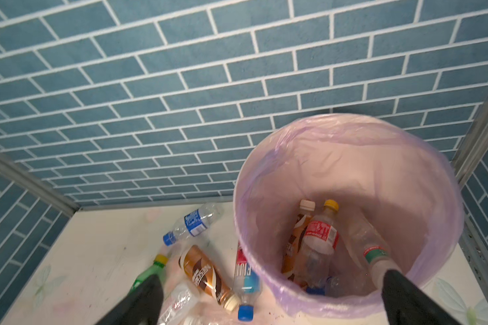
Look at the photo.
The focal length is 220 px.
1. Relative to the yellow cap @ (329, 203), is the camera's pointing error a rightward one?
no
2. A vertical line sweeps across the photo from right to left. Which does it reach last, the yellow cap @ (329, 203) or the blue-labelled bottle @ (247, 288)?
the blue-labelled bottle
